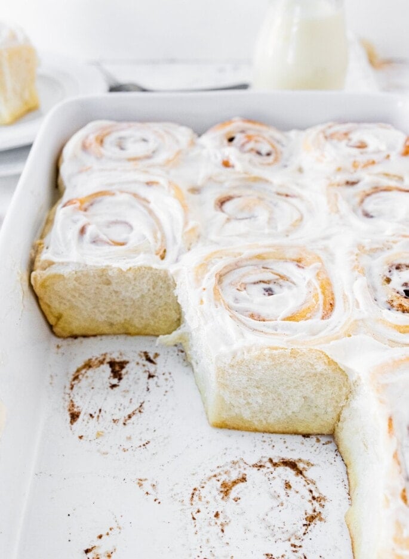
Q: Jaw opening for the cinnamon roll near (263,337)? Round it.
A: 9 cm.
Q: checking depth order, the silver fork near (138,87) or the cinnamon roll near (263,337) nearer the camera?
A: The cinnamon roll.
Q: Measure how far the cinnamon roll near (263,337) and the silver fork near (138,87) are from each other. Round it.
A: 32 cm.
